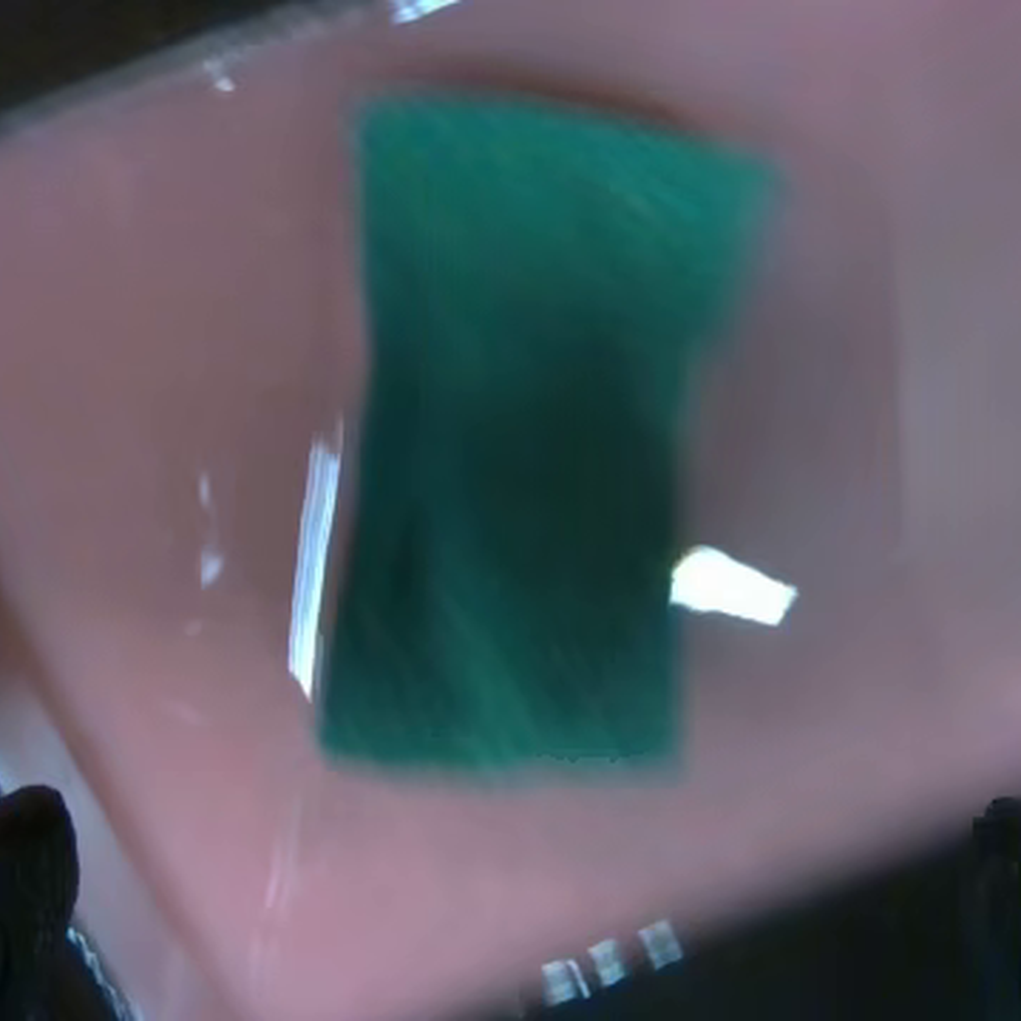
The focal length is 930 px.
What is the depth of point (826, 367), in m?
0.15
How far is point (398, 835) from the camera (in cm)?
16.2
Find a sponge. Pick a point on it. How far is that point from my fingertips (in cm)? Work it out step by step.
Where the fingertips would meet: at (512, 839), depth ≈ 9.5 cm
Sponge: at (560, 222), depth ≈ 13.8 cm
Ahead = object depth - fingertip depth = 13.8 - 9.5 = 4.3 cm
Right of the fingertips ≈ 0.7 cm
Down from the fingertips ≈ -7.7 cm
Distance = √(ahead² + right² + down²) = √(4.3² + 0.7² + (-7.7)²) = 8.8 cm
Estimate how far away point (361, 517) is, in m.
0.15
